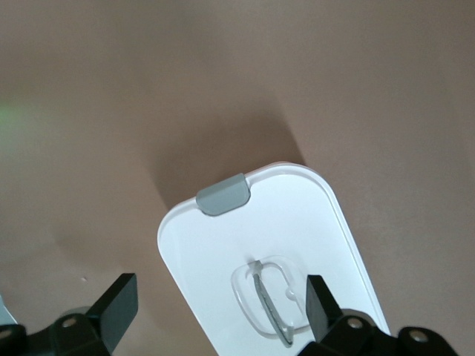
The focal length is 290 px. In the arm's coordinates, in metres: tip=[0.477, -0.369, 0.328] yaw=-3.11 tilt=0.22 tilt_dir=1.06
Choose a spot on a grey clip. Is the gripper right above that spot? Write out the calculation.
Grey clip: pixel (228, 194)
Spot straight below the gripper: (247, 194)
Error right in the picture: about -0.023 m
Error up in the picture: about 0.000 m
Picture right, in the arm's axes = (cos(yaw), sin(yaw)) = (cos(-3.11), sin(-3.11)) = (-1.000, -0.032)
Picture up, in the arm's axes = (-sin(yaw), cos(yaw)) = (0.032, -1.000)
Move = error right * picture right + error up * picture up = -0.023 * (-1.000, -0.032) + 0.000 * (0.032, -1.000) = (0.023, 0.001) m
Target = tip + move = (0.477, -0.369) + (0.023, 0.001) = (0.500, -0.368) m
Length of the move = sqrt(0.023^2 + 0.001^2) = 0.023 m
Lined up (within 0.02 m)? 0.023 >= 0.02, so no
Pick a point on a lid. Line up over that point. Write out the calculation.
Lid: pixel (240, 259)
Spot straight below the gripper: (247, 194)
Error right in the picture: about -0.012 m
Error up in the picture: about -0.090 m
Picture right, in the arm's axes = (cos(yaw), sin(yaw)) = (cos(-3.11), sin(-3.11)) = (-1.000, -0.032)
Picture up, in the arm's axes = (-sin(yaw), cos(yaw)) = (0.032, -1.000)
Move = error right * picture right + error up * picture up = -0.012 * (-1.000, -0.032) + (-0.090) * (0.032, -1.000) = (0.009, 0.090) m
Target = tip + move = (0.477, -0.369) + (0.009, 0.090) = (0.486, -0.279) m
Length of the move = sqrt(0.009^2 + 0.090^2) = 0.090 m
Lined up already (within 0.02 m)? 0.090 >= 0.02, so no
